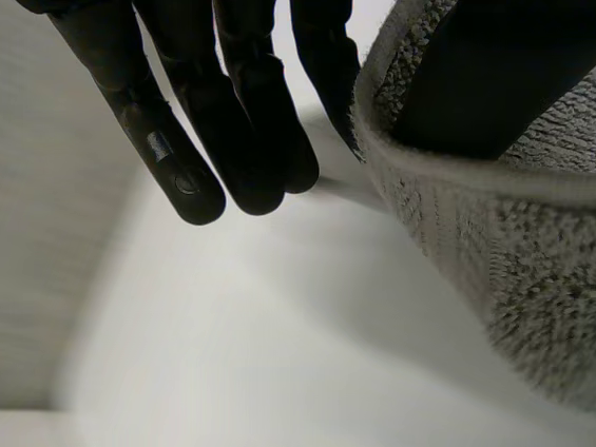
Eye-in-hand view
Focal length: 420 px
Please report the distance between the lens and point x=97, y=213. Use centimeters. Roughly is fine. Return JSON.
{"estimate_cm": 56}
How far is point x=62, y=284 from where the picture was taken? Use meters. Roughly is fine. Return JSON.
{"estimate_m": 0.55}
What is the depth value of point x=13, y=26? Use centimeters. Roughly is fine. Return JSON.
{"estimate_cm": 47}
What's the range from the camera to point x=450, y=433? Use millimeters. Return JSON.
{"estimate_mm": 206}
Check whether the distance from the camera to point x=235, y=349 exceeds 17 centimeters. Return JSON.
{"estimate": true}
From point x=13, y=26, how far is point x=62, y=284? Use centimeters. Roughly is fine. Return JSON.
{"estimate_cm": 31}
